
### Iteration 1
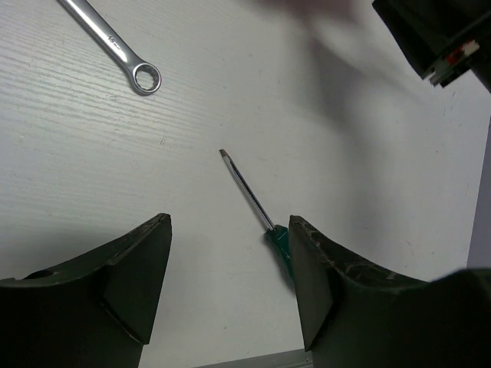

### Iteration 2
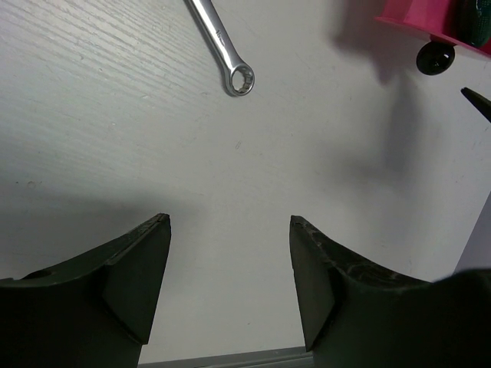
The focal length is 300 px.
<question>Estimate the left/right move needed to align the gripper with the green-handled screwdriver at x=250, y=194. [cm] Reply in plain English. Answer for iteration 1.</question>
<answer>1.5 centimeters right.</answer>
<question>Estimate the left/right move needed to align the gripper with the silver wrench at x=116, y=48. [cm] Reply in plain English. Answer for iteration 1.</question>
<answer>It's 8.7 centimeters left.</answer>
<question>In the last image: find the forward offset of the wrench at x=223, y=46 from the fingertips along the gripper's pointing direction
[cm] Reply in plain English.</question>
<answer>12.6 centimeters in the pointing direction.</answer>
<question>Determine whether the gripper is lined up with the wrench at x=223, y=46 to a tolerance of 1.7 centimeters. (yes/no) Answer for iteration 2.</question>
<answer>no</answer>
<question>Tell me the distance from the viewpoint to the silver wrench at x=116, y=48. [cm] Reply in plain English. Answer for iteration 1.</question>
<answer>Approximately 22.1 centimeters.</answer>
